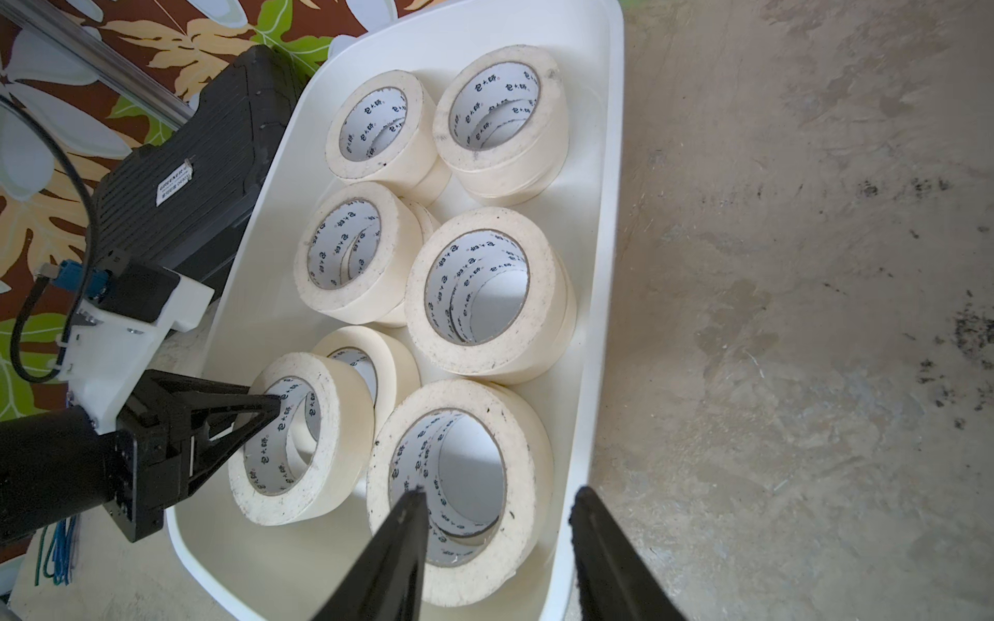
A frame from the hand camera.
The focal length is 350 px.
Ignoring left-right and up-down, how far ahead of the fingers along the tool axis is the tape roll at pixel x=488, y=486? approximately 4.9 in
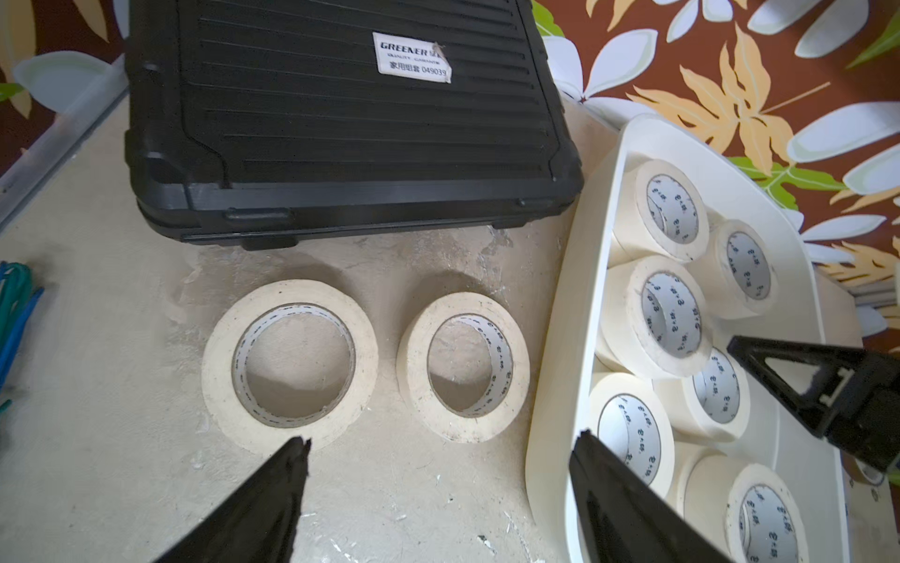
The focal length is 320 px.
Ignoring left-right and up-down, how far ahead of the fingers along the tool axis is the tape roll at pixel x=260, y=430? approximately 3.1 in
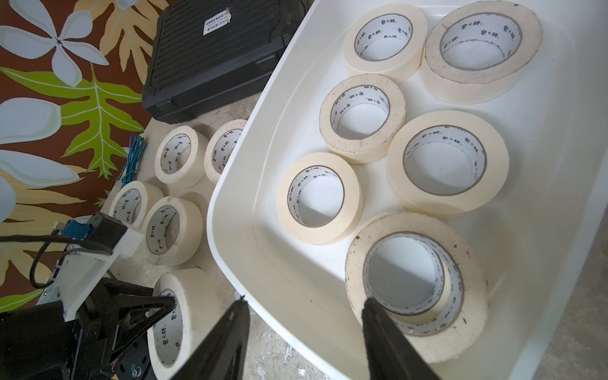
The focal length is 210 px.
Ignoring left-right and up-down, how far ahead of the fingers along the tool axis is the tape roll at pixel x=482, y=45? approximately 11.1 in
